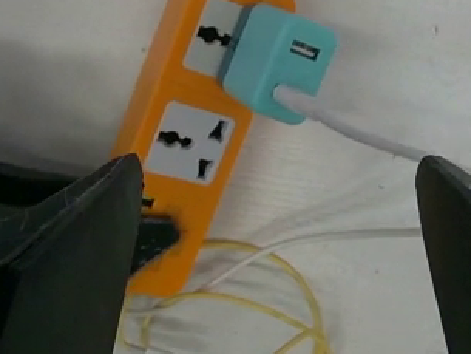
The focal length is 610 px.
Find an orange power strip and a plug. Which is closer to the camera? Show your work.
Orange power strip: at (184, 127), depth ≈ 26.8 cm
Plug: at (283, 48), depth ≈ 22.7 cm
Compare the depths: 22.7 < 26.8
Closer: plug
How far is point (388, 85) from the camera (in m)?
0.307
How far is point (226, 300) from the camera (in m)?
0.334
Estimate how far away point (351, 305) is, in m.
0.334
